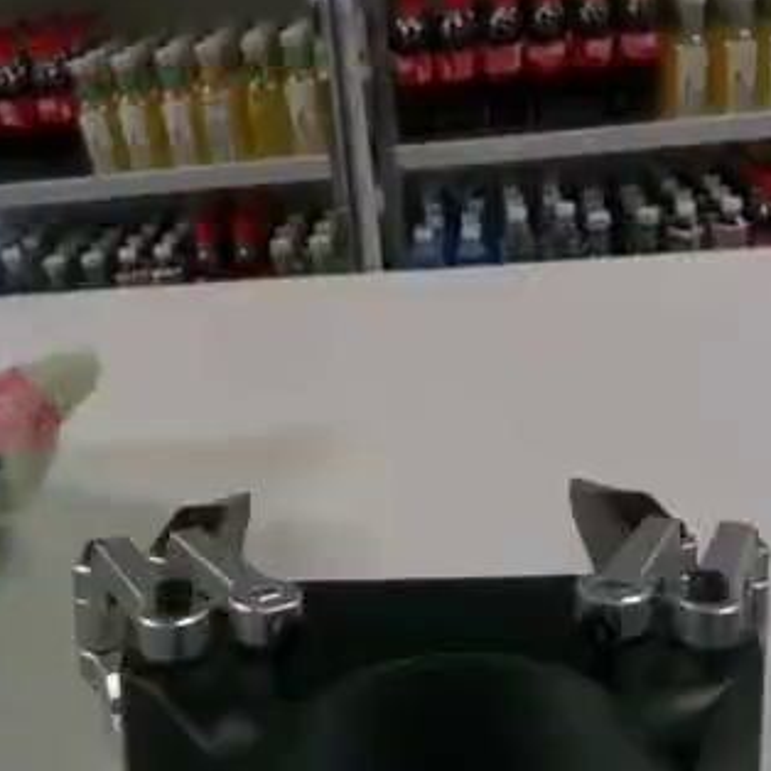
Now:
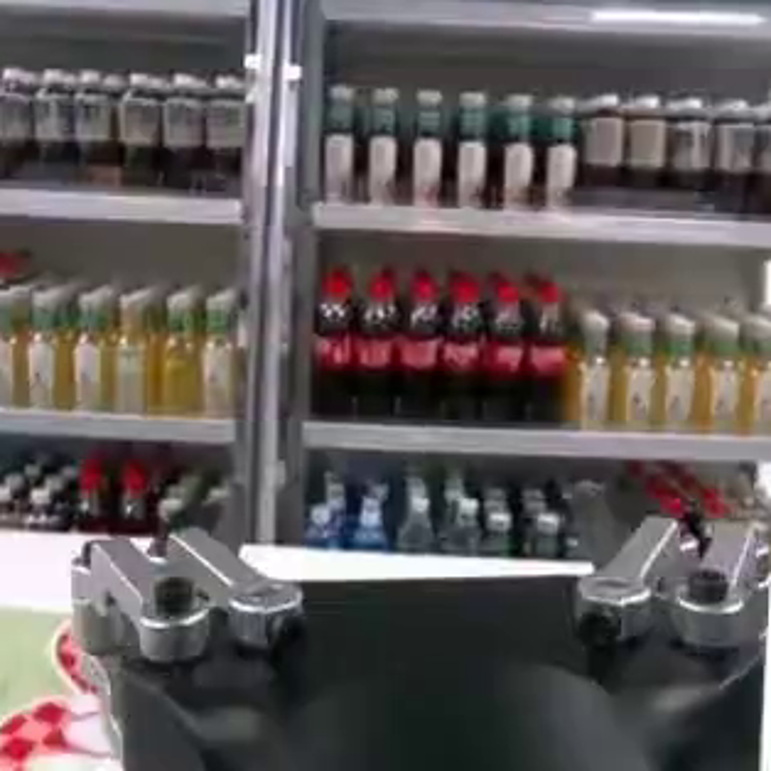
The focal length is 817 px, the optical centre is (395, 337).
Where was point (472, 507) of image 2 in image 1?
[570, 209]
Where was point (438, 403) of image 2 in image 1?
[527, 109]
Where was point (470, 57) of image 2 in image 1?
out of view
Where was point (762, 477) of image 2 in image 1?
out of view
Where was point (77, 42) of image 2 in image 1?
out of view
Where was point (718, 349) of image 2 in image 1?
out of view
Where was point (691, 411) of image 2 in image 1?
out of view
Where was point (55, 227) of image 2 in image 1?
out of view
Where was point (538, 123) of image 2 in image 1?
out of view
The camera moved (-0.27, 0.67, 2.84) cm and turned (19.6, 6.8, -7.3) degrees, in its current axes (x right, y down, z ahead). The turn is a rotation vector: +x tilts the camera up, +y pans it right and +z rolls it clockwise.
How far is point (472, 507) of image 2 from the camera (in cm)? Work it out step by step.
In image 1: (570, 209)
Lens distortion: small
Without the rotation = (570, 209) rotated by (-19.6, -6.8, 7.3) degrees = (468, 508)
Disparity in x = 468 - 472 = -4 px, too small to triangulate
Depth by eye: about 135.7 cm
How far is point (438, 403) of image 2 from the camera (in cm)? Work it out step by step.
In image 1: (527, 109)
Lens distortion: small
Without the rotation = (527, 109) rotated by (-19.6, -6.8, 7.3) degrees = (435, 406)
Disparity in x = 435 - 438 = -3 px, too small to triangulate
Depth by eye: about 137.0 cm
